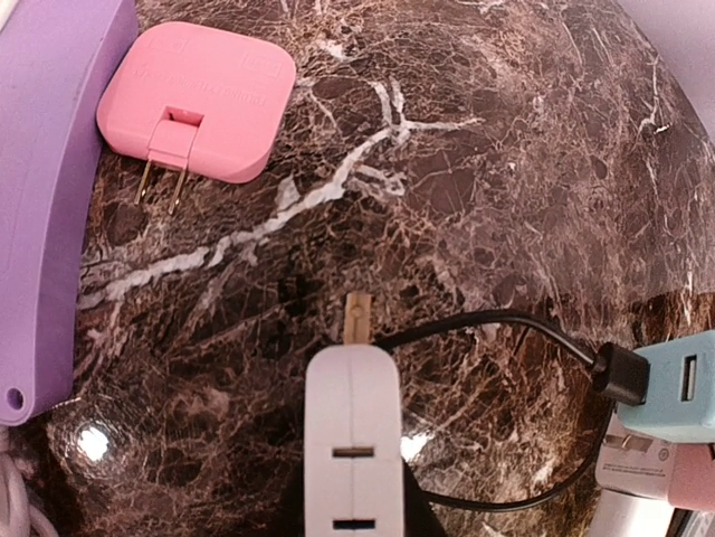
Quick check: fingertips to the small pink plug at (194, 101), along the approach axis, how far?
64 millimeters
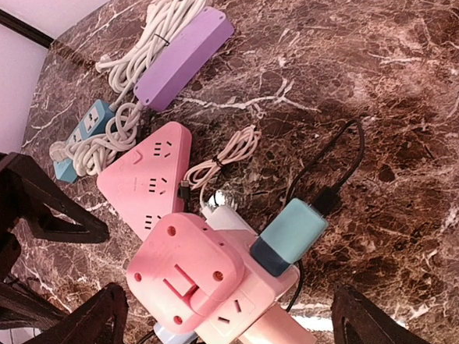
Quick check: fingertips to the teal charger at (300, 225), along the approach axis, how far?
58 millimeters
